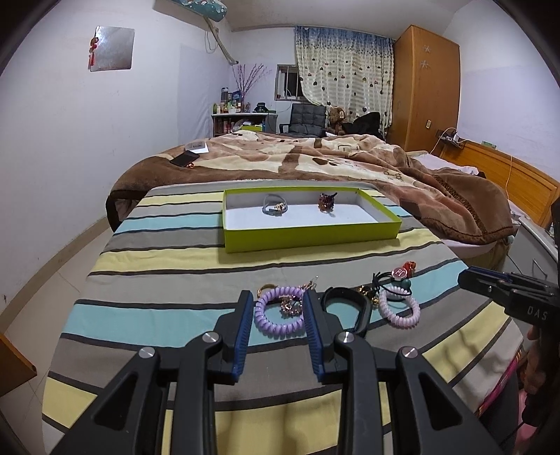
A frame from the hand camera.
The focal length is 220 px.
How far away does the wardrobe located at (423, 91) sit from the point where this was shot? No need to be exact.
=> Estimated at 128 cm.
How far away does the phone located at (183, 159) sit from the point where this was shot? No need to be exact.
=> Estimated at 85 cm.
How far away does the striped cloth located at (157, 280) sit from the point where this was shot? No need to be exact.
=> Estimated at 22 cm.
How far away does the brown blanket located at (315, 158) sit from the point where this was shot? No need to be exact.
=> Estimated at 97 cm.
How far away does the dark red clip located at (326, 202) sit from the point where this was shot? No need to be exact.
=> Estimated at 39 cm.
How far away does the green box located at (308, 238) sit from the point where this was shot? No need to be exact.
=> Estimated at 28 cm.
